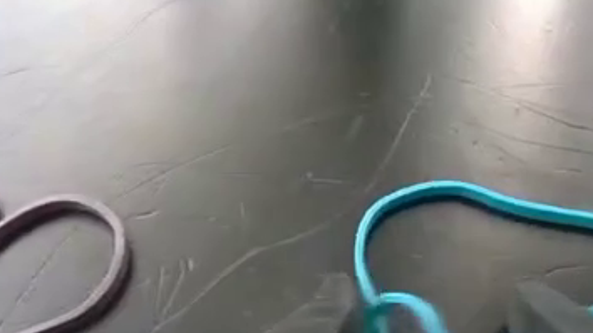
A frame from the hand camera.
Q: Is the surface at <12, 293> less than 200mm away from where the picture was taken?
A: yep
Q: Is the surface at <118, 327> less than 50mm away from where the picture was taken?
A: nope
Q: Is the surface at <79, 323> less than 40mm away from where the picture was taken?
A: nope
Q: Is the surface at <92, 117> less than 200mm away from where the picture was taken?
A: yep
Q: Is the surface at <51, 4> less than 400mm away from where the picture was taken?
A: yep
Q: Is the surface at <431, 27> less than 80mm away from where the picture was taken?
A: nope
